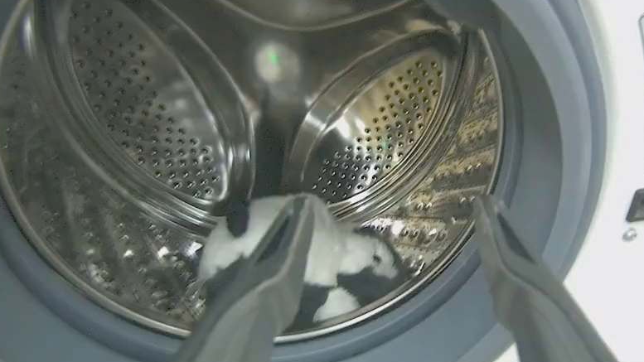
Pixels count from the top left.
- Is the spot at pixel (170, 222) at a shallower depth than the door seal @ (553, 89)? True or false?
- False
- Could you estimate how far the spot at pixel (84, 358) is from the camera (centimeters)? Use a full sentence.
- Looking through the camera, the spot at pixel (84, 358) is about 26 centimeters away.
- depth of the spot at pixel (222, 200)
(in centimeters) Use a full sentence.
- The distance from the camera to the spot at pixel (222, 200) is 62 centimeters.
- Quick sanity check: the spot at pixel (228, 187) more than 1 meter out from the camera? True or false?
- False
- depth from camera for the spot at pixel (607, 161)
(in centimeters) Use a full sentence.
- In camera coordinates, the spot at pixel (607, 161) has a depth of 20 centimeters.
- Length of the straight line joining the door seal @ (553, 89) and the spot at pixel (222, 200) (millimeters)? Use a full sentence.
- Going straight from the door seal @ (553, 89) to the spot at pixel (222, 200) covers 514 millimeters.
